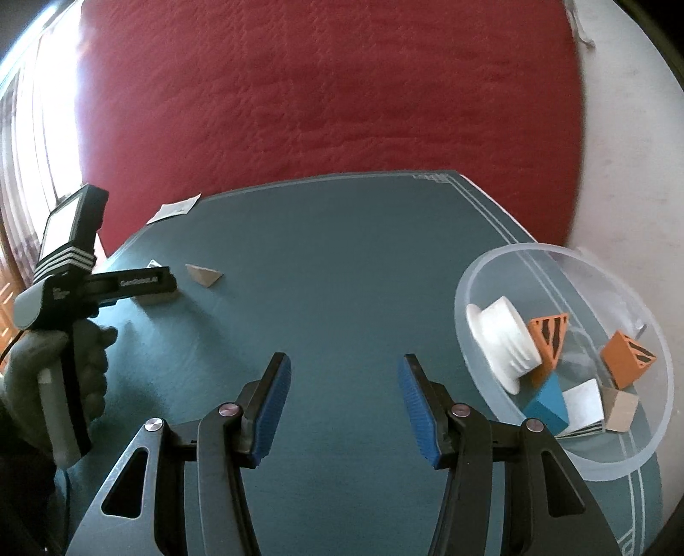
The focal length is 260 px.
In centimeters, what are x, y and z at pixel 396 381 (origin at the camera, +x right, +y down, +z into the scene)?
(3.4, 5.8, 15.9)

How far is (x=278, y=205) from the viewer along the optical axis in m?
0.435

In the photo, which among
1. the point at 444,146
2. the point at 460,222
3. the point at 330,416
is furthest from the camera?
the point at 444,146

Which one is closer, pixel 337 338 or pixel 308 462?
pixel 308 462

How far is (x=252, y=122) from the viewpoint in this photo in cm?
50.6

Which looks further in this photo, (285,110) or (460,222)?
(285,110)

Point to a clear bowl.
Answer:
(483,372)

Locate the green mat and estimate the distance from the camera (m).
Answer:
(342, 265), 0.269 m

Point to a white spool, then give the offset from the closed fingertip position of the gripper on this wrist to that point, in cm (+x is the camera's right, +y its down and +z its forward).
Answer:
(505, 338), offset (8.3, -1.1, -1.3)

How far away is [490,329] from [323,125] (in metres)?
0.575

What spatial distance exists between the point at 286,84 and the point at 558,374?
2.231ft

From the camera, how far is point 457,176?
491 mm

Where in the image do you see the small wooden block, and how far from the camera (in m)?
(205, 274), 0.259 m

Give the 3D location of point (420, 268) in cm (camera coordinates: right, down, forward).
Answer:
(7.7, -2.1, 25.2)

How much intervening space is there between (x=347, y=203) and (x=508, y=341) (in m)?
0.342

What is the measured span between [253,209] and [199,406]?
0.367 metres

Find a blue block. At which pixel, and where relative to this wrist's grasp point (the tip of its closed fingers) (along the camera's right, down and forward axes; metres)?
(549, 402), offset (0.110, 0.024, -0.030)

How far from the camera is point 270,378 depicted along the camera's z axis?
9.2 centimetres

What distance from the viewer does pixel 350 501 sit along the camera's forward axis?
0.335 ft

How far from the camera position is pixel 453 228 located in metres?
0.311

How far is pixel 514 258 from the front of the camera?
205 millimetres

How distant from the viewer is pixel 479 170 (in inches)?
22.22
